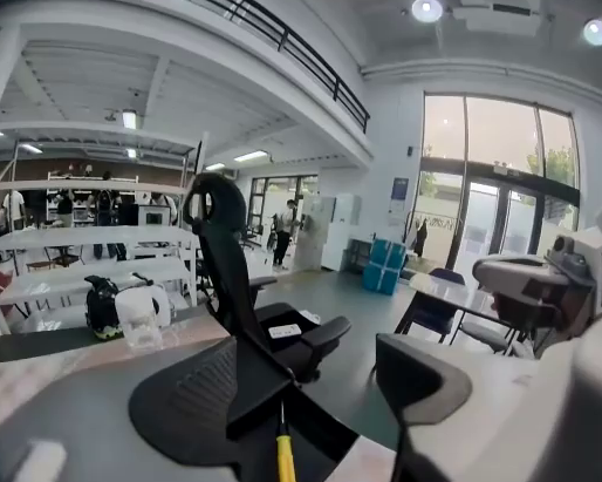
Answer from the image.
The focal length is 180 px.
Of the spot at [374, 216] and the spot at [391, 285], the one in front from the camera's view is the spot at [391, 285].
Along the camera's viewing axis, the spot at [321, 245] is 4.08 m out.
From the look of it, the spot at [255, 262] is 4.32 m from the camera.
Seen from the camera, the spot at [347, 203] lies at a depth of 3.79 m.
The distance from the camera to the spot at [435, 106] comes out to 2.92 m.
The spot at [435, 243] has a depth from the camera of 3.15 m.
From the spot at [321, 245] to the spot at [435, 106] it is 4.33 m.
